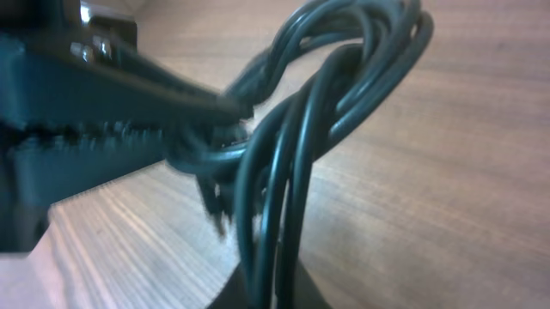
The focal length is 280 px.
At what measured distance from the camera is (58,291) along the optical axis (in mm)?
334

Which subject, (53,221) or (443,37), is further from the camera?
(53,221)

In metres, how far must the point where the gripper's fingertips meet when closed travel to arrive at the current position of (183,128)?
0.055

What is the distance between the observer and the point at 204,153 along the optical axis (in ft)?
0.334

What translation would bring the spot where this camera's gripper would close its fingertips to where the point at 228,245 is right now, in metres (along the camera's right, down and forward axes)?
(-0.043, 0.055, 0.179)

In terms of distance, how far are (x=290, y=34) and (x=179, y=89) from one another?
2.12 inches

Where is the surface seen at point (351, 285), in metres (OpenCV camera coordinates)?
(0.061, 0.101, 0.212)

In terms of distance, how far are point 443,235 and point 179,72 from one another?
0.460 metres

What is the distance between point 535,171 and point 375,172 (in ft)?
0.365

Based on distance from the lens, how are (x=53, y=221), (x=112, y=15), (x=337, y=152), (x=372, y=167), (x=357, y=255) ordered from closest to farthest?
(x=112, y=15) → (x=357, y=255) → (x=372, y=167) → (x=337, y=152) → (x=53, y=221)

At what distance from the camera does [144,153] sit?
96 mm

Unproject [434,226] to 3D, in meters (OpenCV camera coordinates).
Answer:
(0.123, 0.055, 0.210)

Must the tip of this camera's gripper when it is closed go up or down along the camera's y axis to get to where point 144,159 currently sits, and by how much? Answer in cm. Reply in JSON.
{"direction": "up", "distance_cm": 3.3}

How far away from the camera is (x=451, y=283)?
0.618 feet

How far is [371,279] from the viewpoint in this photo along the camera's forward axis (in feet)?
0.685

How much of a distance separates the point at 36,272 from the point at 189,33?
47.1 cm

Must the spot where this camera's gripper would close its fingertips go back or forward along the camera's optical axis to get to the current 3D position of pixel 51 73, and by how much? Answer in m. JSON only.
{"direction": "back", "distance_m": 0.022}

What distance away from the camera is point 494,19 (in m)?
0.286

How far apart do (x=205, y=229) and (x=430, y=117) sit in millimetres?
248

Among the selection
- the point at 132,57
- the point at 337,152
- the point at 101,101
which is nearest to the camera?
the point at 101,101

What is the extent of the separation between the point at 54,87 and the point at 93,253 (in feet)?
1.134

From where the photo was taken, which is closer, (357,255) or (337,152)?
(357,255)

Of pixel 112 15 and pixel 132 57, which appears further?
pixel 112 15

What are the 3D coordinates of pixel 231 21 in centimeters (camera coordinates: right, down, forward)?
(-7.6, -24.9, 51.8)

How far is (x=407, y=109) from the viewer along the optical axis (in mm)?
272

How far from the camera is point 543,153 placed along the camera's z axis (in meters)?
0.207

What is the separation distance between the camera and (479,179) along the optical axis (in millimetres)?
214
